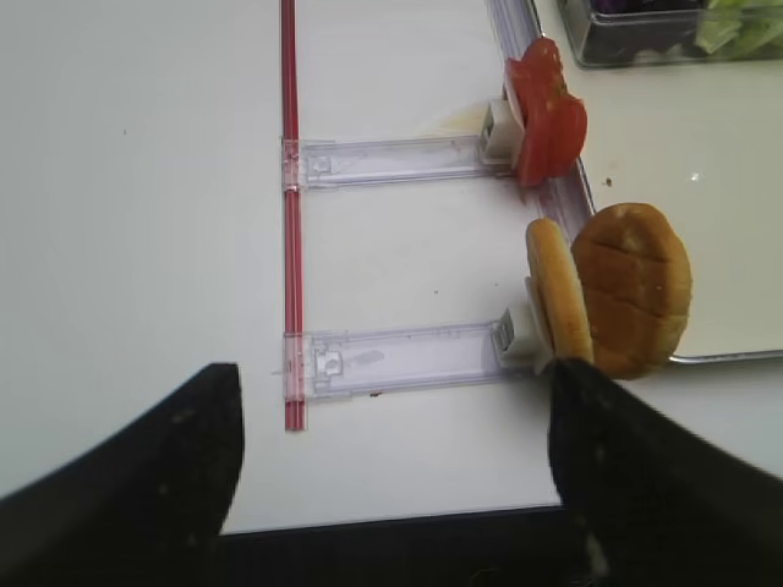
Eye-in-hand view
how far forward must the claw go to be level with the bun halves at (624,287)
16.3cm.
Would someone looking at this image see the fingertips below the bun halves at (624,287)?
Yes.
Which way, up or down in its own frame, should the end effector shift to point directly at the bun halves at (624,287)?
Down.
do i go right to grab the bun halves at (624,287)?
Yes.
